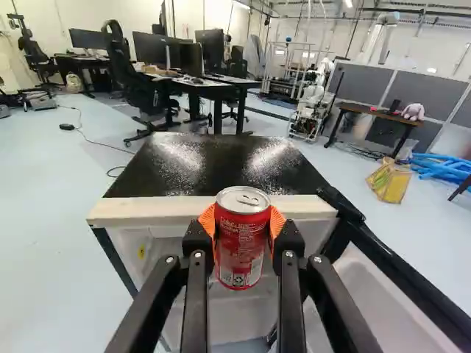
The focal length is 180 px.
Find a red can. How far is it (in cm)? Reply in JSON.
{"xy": [242, 246], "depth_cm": 17.4}
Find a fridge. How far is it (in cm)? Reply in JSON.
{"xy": [220, 164], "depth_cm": 46.0}
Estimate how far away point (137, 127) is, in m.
2.716
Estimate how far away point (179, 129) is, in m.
2.887
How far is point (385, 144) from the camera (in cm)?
278.4
